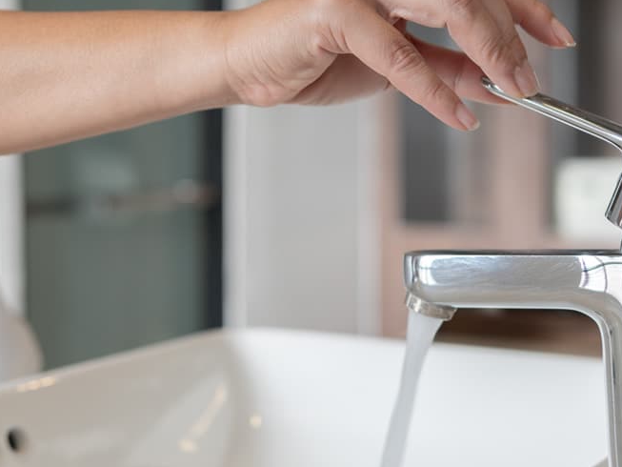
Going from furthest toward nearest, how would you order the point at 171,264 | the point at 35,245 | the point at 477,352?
the point at 171,264, the point at 35,245, the point at 477,352

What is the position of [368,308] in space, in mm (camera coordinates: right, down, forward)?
(134, 176, 2470)

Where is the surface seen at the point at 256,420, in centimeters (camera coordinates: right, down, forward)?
(-4, 12, 69)

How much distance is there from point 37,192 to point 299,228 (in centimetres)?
74

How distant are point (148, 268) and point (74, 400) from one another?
169 centimetres

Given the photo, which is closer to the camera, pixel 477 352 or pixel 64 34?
pixel 64 34

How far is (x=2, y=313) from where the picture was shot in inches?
28.4

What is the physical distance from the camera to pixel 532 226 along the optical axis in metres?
2.19

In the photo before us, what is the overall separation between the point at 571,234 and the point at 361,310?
22.3 inches

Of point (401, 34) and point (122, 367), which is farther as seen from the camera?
point (122, 367)

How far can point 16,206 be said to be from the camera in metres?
1.79

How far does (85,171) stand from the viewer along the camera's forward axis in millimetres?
2066

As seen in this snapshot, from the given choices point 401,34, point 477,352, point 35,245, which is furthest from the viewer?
point 35,245

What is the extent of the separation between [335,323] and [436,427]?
1903 millimetres

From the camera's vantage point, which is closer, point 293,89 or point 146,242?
point 293,89

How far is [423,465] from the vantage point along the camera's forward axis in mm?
618

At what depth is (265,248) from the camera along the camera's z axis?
2.46 m

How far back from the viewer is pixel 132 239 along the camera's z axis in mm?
2222

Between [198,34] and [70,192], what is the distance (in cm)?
166

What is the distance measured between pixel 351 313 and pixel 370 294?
8 centimetres

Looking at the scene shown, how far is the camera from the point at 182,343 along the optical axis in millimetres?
693

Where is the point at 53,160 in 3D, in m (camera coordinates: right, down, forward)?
(-0.49, -0.14, 1.97)

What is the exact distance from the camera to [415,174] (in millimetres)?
2330
